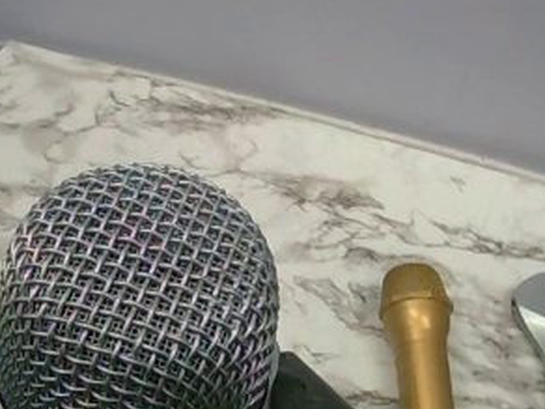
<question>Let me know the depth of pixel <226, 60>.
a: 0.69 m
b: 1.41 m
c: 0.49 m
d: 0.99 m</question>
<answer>a</answer>
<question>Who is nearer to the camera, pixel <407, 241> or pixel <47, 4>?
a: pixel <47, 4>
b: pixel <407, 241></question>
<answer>b</answer>
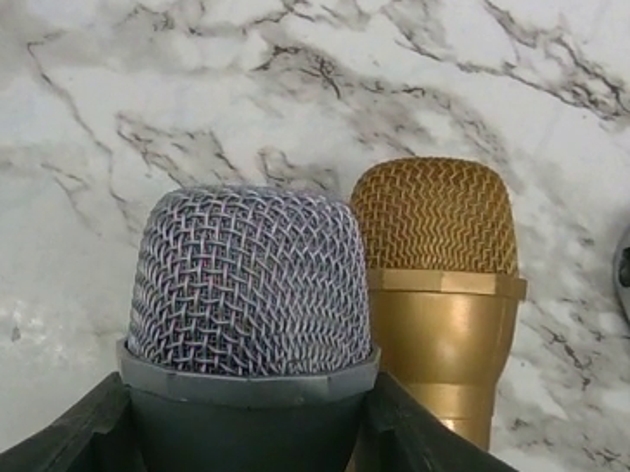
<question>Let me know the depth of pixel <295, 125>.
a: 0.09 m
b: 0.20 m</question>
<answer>b</answer>
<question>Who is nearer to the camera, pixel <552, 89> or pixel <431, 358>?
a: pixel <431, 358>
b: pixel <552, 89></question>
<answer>a</answer>
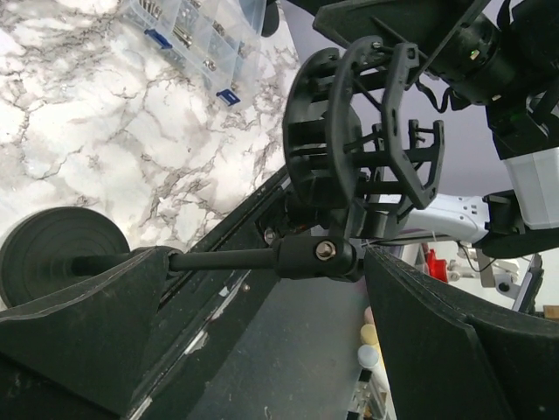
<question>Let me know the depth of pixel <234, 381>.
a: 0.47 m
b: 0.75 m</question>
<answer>a</answer>
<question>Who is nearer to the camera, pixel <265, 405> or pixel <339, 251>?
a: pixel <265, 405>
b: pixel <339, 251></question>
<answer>b</answer>
